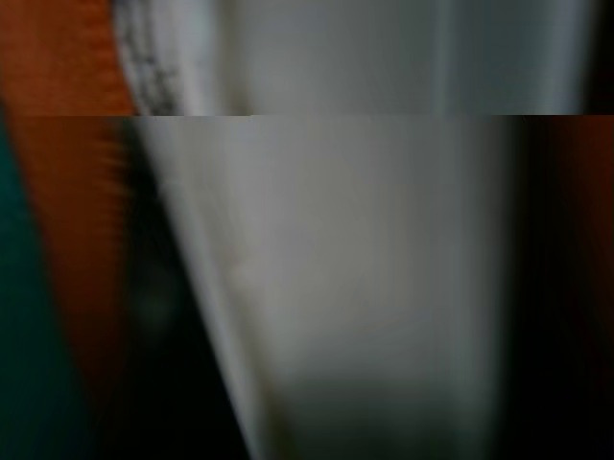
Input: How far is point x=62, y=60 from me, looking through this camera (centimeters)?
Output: 7.2 cm.
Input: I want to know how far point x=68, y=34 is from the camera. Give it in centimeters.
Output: 7.2 cm.
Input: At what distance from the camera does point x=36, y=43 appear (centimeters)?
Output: 7.1 cm.
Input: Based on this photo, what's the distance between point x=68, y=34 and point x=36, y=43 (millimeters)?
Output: 6 mm.
